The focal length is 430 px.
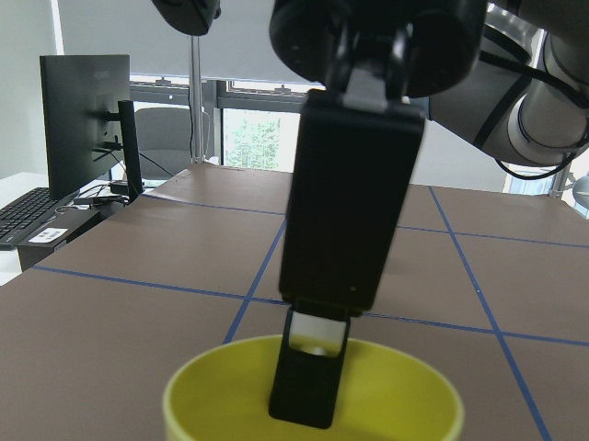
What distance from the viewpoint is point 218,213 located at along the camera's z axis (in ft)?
3.436

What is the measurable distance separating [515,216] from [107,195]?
1.184 m

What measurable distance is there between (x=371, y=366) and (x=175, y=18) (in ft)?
0.614

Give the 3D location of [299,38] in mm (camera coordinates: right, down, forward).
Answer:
(2, -66, 153)

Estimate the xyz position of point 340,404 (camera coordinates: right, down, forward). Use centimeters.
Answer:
(2.0, 8.2, 19.2)

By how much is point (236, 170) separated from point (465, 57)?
4.259 feet

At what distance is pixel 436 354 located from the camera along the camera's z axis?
1.989 ft

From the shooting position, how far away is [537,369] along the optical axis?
0.589 meters

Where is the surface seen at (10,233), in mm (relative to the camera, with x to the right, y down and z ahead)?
(-701, 29, 1051)

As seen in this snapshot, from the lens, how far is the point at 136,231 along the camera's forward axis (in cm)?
92.1

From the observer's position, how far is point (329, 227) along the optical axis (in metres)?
0.132

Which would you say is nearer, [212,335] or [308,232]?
[308,232]

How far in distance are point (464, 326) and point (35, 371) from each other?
60.5cm

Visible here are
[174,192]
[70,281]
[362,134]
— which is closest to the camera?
[362,134]

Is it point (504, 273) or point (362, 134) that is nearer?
point (362, 134)

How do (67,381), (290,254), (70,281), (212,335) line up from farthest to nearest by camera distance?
(70,281) → (212,335) → (67,381) → (290,254)

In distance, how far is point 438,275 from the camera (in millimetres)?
826

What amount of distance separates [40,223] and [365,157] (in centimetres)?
121.2

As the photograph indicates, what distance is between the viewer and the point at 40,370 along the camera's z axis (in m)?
0.525

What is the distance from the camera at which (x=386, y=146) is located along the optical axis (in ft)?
0.388

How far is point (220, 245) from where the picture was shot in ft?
2.893

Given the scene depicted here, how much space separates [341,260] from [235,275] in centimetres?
65.4

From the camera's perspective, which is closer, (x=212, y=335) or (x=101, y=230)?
(x=212, y=335)
